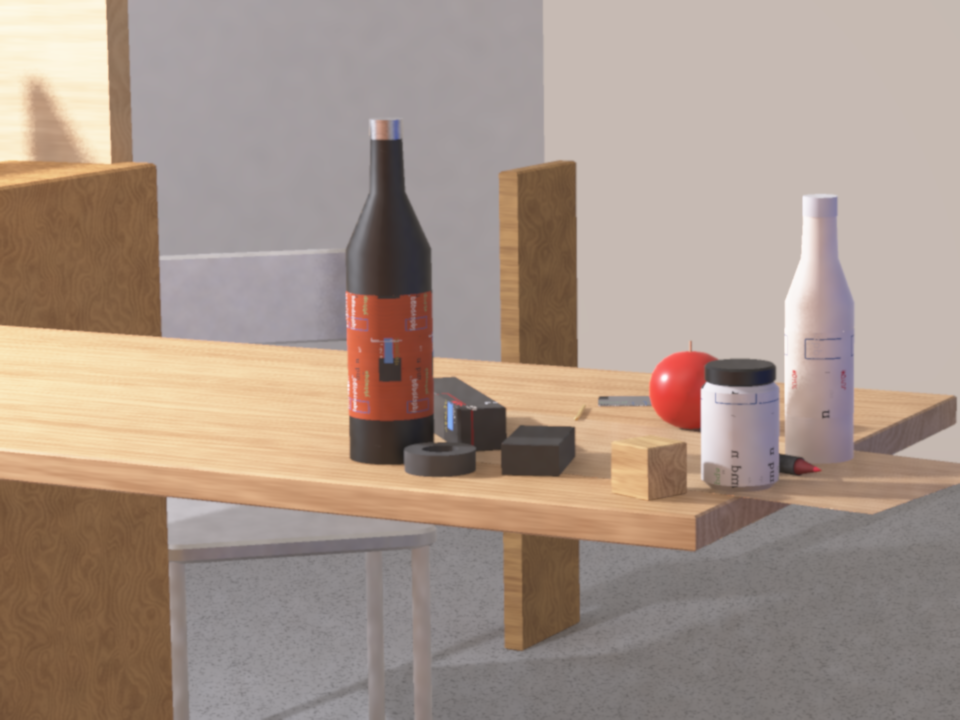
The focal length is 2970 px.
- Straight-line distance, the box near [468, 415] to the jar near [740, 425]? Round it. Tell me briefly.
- I'd say 1 foot.
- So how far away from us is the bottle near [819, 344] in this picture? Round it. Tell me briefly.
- The camera is 8 feet from the bottle near [819, 344].
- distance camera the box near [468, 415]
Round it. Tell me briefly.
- Roughly 9 feet.
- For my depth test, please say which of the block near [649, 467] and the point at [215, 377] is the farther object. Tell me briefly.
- The point at [215, 377], I'd say.
